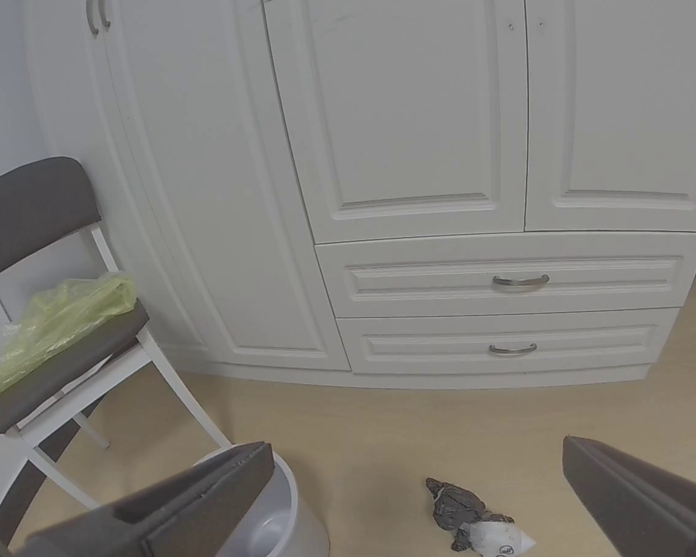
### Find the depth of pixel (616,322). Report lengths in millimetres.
522 millimetres.

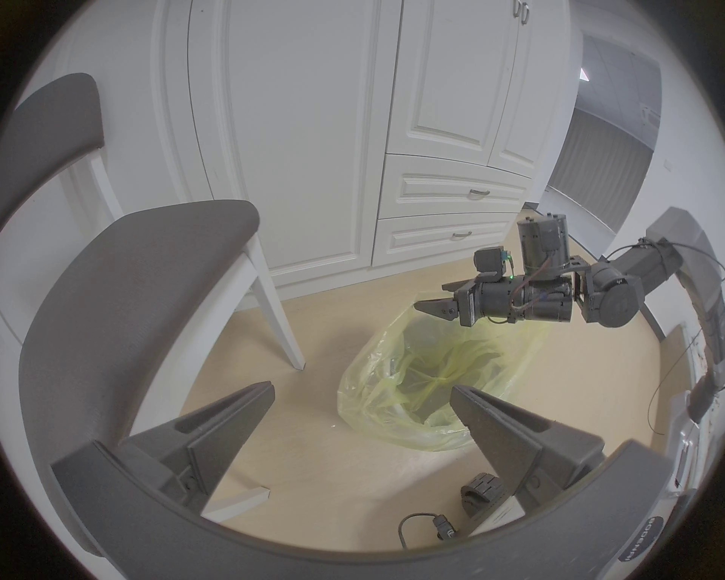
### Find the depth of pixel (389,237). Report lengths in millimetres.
608 millimetres.

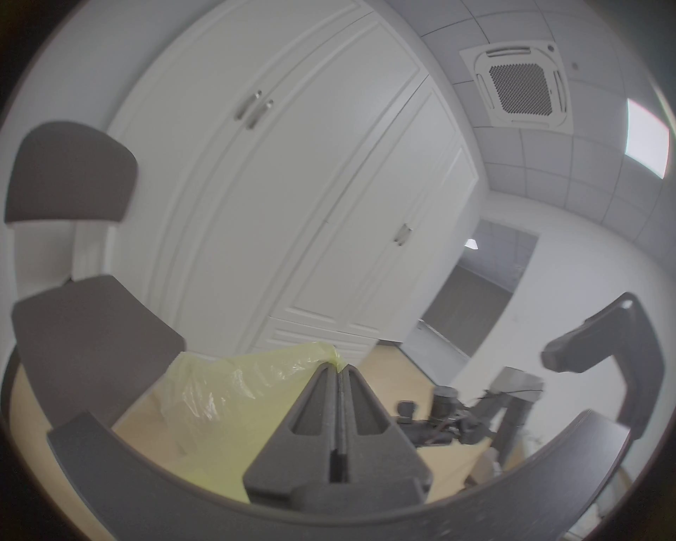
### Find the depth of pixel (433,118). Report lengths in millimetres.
659 millimetres.

